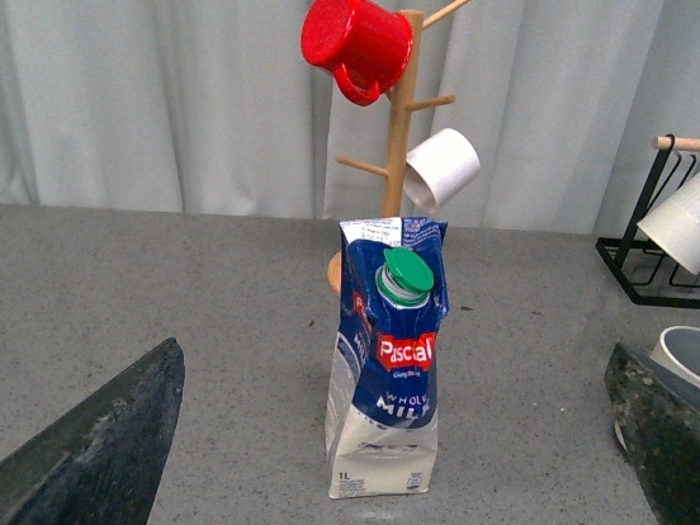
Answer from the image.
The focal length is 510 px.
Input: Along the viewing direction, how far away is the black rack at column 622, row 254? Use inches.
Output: 25.0 in from the camera.
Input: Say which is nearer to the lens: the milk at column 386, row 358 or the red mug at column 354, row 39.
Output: The milk is nearer the lens.
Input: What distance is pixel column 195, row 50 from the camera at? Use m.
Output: It's about 0.601 m away.
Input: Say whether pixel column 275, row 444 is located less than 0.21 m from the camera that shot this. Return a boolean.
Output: false
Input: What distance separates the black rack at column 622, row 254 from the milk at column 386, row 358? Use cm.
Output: My estimate is 48.7 cm.
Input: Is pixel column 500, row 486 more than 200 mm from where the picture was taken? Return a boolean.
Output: true
